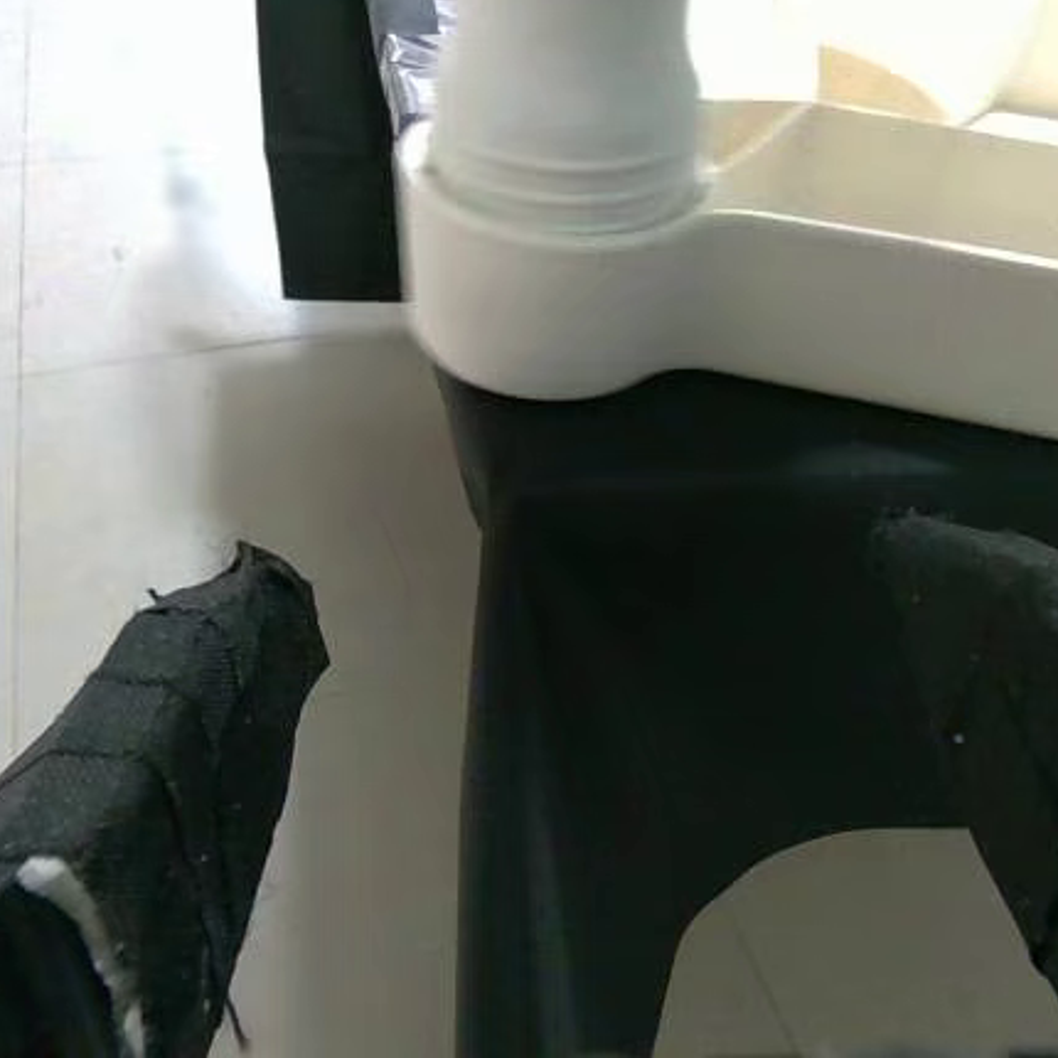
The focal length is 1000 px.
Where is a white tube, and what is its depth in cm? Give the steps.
Location: (567, 84)
Opposite edges: (445, 52), (686, 56)
Span in pixels = √((686 − 445)² + (56 − 52)²) = 241 px
True span ≈ 4.1 cm
Depth = focal length × true span ÷ span in pixels = 1000 × 4.1 ÷ 241 = 17.0 cm
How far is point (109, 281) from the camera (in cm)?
120.0
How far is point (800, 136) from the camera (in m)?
0.22
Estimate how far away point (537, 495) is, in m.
0.17
